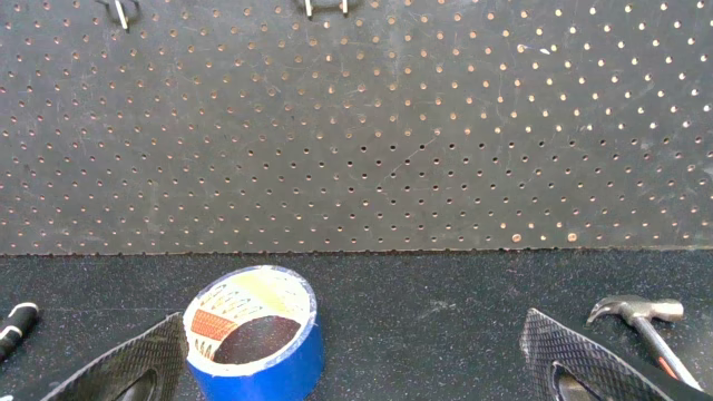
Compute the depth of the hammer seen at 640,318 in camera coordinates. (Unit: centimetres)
26

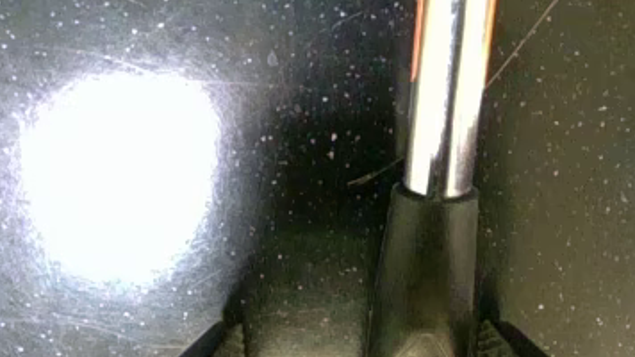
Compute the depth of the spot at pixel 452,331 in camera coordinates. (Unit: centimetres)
8

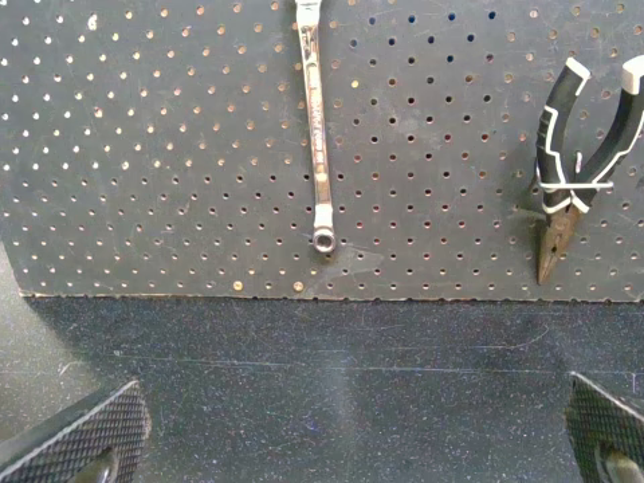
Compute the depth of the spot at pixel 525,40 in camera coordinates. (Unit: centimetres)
28

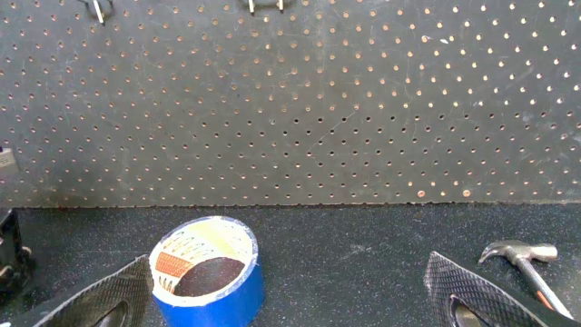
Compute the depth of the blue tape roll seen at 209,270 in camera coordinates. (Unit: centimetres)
29

